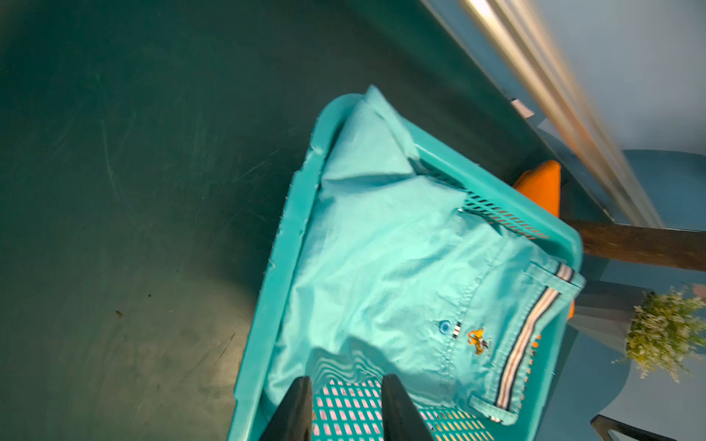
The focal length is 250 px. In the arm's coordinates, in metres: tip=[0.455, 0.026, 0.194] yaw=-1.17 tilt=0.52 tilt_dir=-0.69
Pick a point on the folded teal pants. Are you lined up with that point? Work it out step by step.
Folded teal pants: pixel (381, 267)
Going straight down, the gripper lands at: (295, 276)
Offset right in the image ≈ 0.084 m
Offset up in the image ≈ -0.018 m (as if seen from straight overhead; perspective puts the point's pixel above the landing spot)
Image right, in the arm's axes = (cos(yaw), sin(yaw)) = (cos(-1.17), sin(-1.17)) = (0.390, -0.921)
Image up, in the arm's axes = (-sin(yaw), cos(yaw)) = (0.921, 0.390)
Move = offset right × image right + offset up × image up = 0.084 × (0.390, -0.921) + (-0.018) × (0.921, 0.390) = (0.016, -0.084) m
Target = tip + move = (0.455, 0.026) + (0.016, -0.084) = (0.471, -0.058) m
Distance to move = √(0.016² + (-0.084)²) = 0.086 m
Lined up (within 0.02 m)? 0.086 ≥ 0.02, so no
